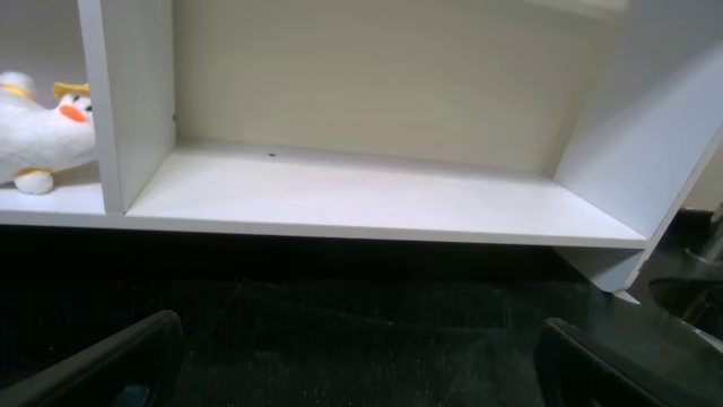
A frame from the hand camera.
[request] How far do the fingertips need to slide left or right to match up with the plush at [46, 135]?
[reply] left by 24.9 centimetres
